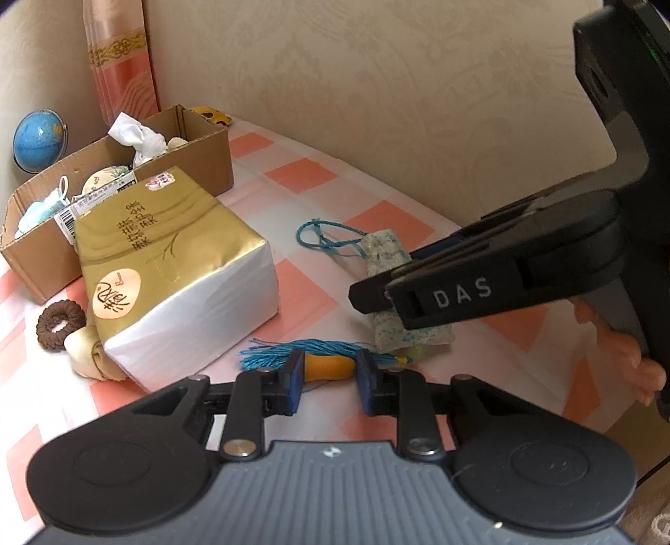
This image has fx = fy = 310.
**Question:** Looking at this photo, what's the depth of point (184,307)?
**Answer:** 130 millimetres.

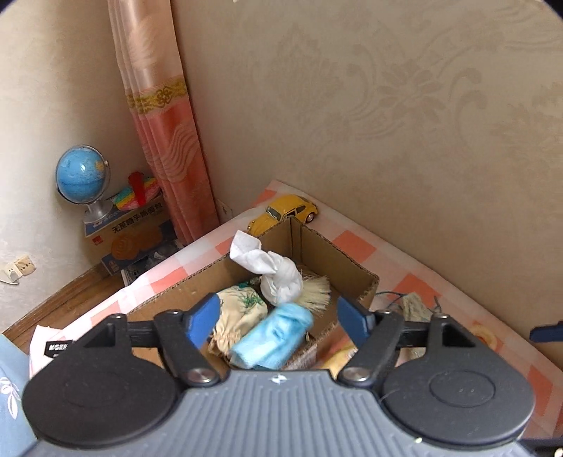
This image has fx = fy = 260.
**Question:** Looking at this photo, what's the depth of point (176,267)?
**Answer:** 359 millimetres.

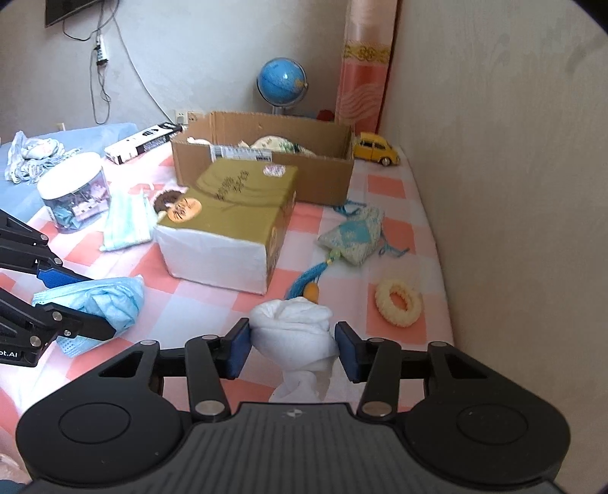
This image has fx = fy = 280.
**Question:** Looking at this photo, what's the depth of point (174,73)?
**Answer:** 1105 millimetres.

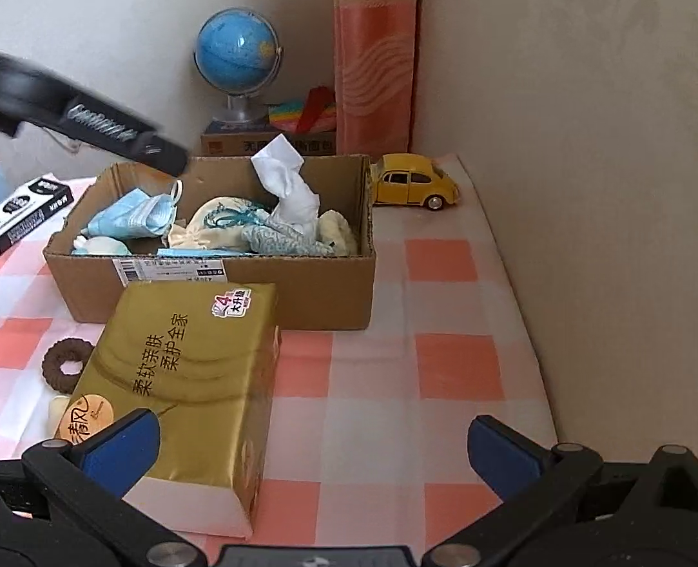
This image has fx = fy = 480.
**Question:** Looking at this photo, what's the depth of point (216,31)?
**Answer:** 946 millimetres.

